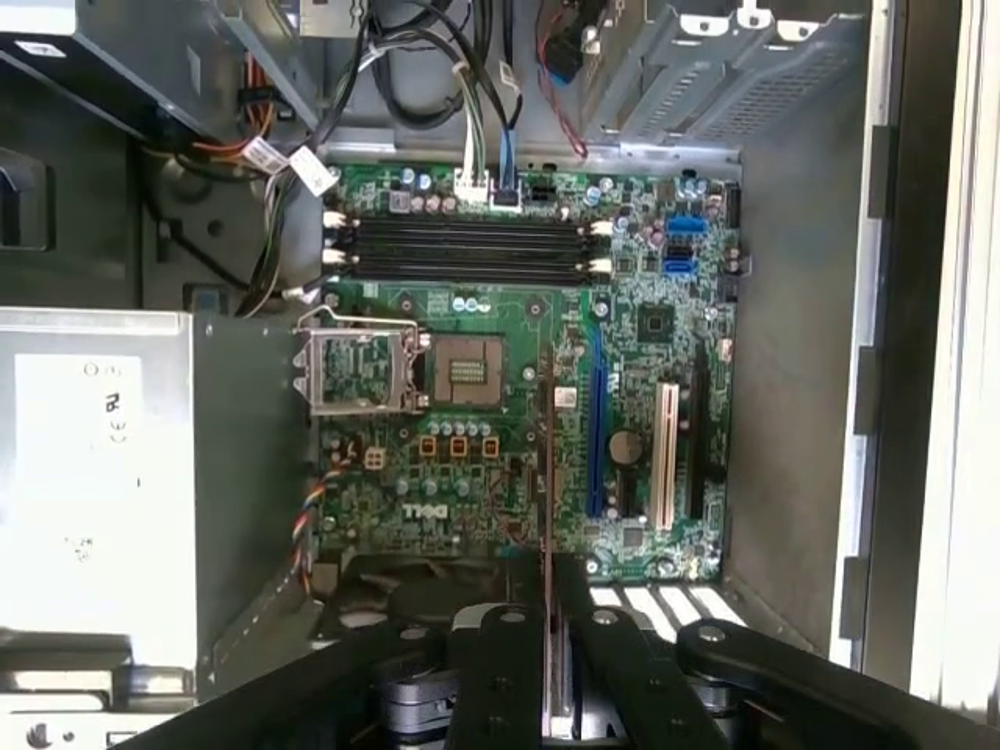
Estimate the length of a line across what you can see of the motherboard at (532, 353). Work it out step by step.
Actual size ≈ 21.8 cm
Edges: (526, 544), (538, 172)
Size in pixels = √((538 − 526)² + (544 − 172)²) = 372 px
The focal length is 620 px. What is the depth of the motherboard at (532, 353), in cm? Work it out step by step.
Distance = focal length × actual size / size in pixels = 620 × 21.8 / 372 = 36.3 cm
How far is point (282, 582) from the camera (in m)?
0.322
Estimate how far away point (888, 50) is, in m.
0.211
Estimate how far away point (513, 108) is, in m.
0.356
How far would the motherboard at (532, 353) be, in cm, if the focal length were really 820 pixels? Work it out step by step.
Distance = focal length × actual size / size in pixels = 820 × 21.8 / 372 = 48.1 cm
